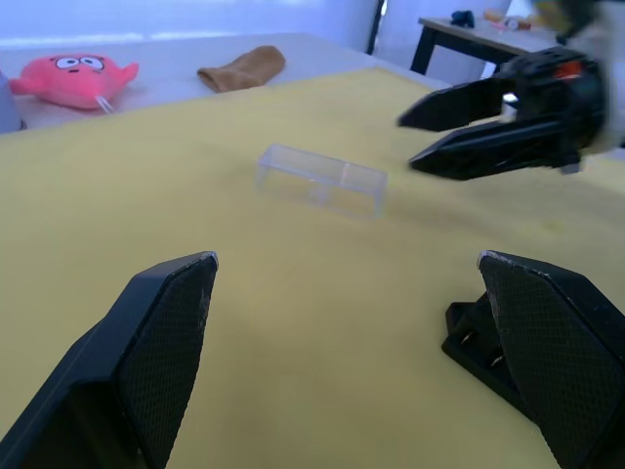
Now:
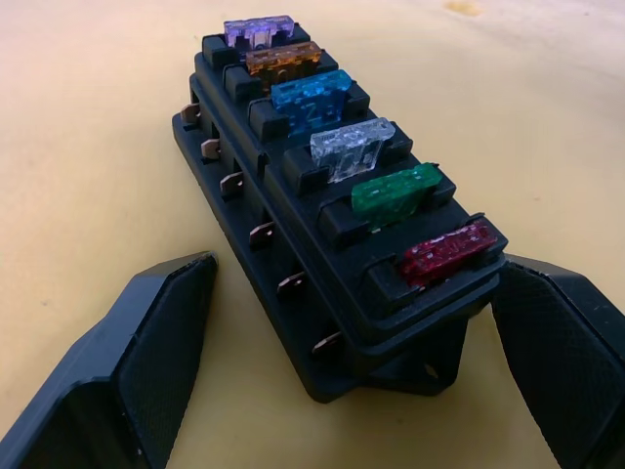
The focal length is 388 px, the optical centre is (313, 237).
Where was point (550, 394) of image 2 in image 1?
on the gripper
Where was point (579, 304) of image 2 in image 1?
on the gripper
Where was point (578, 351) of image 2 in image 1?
on the gripper
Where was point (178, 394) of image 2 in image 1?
on the gripper
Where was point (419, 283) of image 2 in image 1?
on the gripper
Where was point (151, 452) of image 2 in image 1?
on the gripper
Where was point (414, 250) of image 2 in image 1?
on the gripper
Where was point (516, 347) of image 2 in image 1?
on the gripper
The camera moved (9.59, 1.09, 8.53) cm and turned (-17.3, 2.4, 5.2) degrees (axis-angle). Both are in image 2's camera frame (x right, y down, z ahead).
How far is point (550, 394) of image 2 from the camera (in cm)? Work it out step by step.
In image 1: it moves with the camera, so can't triangulate
Depth by eye ≈ 7.1 cm
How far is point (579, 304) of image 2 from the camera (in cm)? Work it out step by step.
In image 1: it moves with the camera, so can't triangulate
Depth by eye ≈ 6.7 cm
